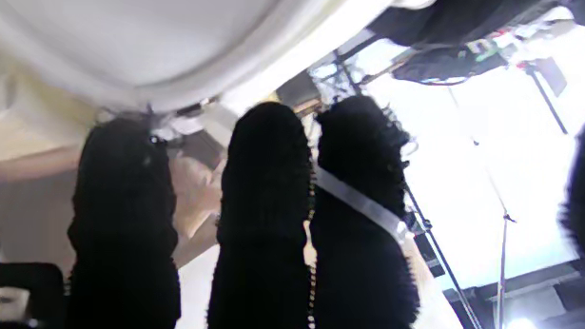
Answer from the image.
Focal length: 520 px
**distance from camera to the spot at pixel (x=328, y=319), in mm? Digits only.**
104

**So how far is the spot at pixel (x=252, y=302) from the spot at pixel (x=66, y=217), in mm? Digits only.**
599

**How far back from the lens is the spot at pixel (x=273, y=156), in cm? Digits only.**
11

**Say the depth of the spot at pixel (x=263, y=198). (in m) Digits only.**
0.10

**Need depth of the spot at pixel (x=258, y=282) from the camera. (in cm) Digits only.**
10

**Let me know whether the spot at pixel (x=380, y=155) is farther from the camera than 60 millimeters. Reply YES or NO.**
YES.

